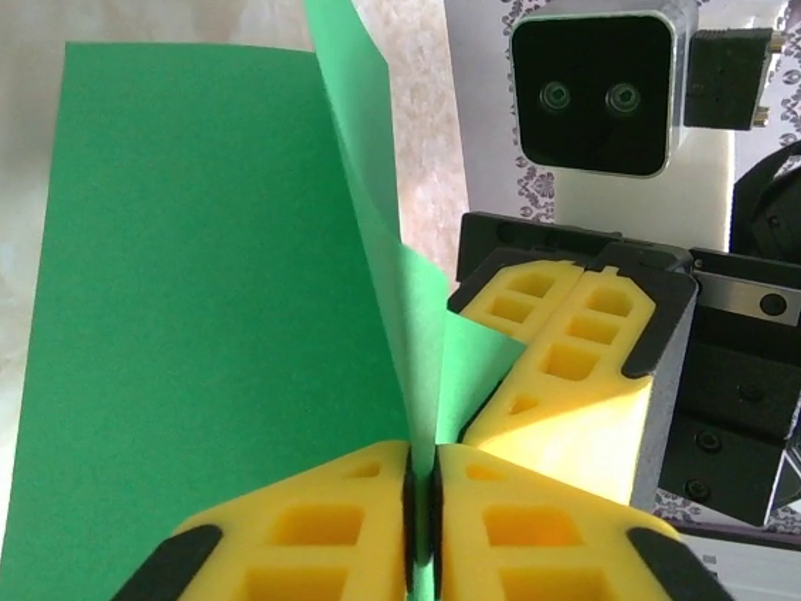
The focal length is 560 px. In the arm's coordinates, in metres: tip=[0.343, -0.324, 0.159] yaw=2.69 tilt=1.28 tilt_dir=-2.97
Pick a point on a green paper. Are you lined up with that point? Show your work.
Green paper: pixel (210, 360)
Spot straight below the gripper: (43, 433)
Offset right in the image ≈ 0.019 m
Offset up in the image ≈ 0.017 m
Image right, in the arm's axes = (cos(yaw), sin(yaw)) = (cos(2.69), sin(2.69)) = (-0.900, 0.436)
Image up, in the arm's axes = (-sin(yaw), cos(yaw)) = (-0.436, -0.900)
Move = offset right · image right + offset up · image up = 0.019 · (-0.900, 0.436) + 0.017 · (-0.436, -0.900) = (-0.025, -0.007) m
New position = tip + move = (0.343, -0.324) + (-0.025, -0.007) = (0.318, -0.331) m
Length of the move = √((-0.025)² + (-0.007)²) = 0.026 m
Lined up (within 0.02 m)? 0.026 ≥ 0.02, so no
